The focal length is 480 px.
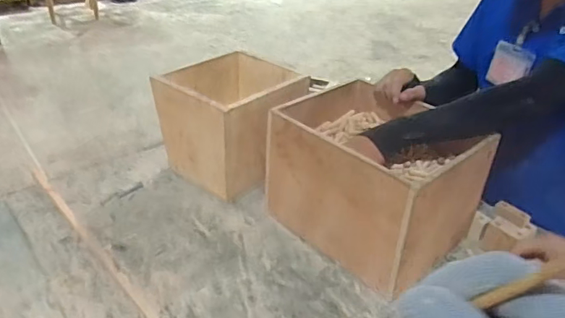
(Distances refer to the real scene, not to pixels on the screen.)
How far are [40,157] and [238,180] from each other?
201.9 cm

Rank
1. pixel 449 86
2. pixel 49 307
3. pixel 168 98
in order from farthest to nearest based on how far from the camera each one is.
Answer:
pixel 449 86
pixel 168 98
pixel 49 307

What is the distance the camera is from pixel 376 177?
75.3 centimetres

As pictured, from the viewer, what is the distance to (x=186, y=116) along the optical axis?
0.995 meters

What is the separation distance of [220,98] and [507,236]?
701mm

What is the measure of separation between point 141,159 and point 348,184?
59.9 cm

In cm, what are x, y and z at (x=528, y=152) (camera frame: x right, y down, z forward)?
(47.2, -1.2, 92.8)

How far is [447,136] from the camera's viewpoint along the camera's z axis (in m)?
0.908

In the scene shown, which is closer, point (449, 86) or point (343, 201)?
point (343, 201)

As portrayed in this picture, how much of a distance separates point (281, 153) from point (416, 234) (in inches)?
11.42

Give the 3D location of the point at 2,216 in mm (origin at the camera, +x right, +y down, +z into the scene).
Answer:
(-557, 115, 963)

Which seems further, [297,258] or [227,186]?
[227,186]

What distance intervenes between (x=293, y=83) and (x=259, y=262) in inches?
14.73

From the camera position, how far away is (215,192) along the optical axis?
104.6 cm

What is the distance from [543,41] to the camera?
0.912m

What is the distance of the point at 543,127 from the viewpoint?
2.950 ft

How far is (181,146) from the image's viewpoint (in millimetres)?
1055

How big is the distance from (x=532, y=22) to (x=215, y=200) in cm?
72.9

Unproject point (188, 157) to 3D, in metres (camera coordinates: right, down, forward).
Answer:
(-0.203, -0.003, 1.050)

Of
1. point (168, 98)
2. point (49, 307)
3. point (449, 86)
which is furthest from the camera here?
point (449, 86)

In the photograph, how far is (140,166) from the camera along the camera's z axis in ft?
3.798

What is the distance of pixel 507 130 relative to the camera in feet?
2.956

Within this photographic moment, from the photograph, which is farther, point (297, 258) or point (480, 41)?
point (480, 41)
